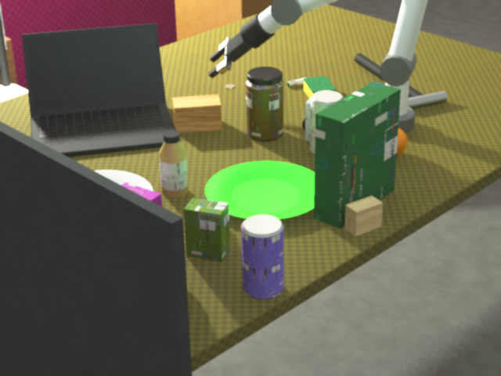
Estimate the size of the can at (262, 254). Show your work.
True size ≈ 13.4 cm
Edges: (262, 215), (262, 299)
Size in the image = 299 - 215 = 84 px
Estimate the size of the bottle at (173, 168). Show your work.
True size ≈ 12.8 cm
Edges: (171, 131), (175, 197)
Size in the image = √((175 - 171)² + (197 - 131)²) = 66 px
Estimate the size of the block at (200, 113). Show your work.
True size ≈ 10.0 cm
Edges: (174, 115), (221, 112)
Size in the image = √((221 - 174)² + (115 - 112)²) = 47 px
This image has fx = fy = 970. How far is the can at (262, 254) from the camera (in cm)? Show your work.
Distance = focal length · true size / size in the image = 970 · 13.4 / 84 = 154.7 cm
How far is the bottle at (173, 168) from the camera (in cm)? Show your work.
Distance = focal length · true size / size in the image = 970 · 12.8 / 66 = 188.1 cm
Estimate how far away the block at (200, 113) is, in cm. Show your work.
Distance = focal length · true size / size in the image = 970 · 10.0 / 47 = 206.4 cm
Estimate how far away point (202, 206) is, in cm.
160.7
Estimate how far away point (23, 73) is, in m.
4.106
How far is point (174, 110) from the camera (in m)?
2.056
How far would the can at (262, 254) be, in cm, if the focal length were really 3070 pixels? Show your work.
Distance = focal length · true size / size in the image = 3070 · 13.4 / 84 = 489.7 cm
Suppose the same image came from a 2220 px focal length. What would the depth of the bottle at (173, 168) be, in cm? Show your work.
Distance = focal length · true size / size in the image = 2220 · 12.8 / 66 = 430.5 cm
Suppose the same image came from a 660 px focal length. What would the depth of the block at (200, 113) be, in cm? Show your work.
Distance = focal length · true size / size in the image = 660 · 10.0 / 47 = 140.4 cm
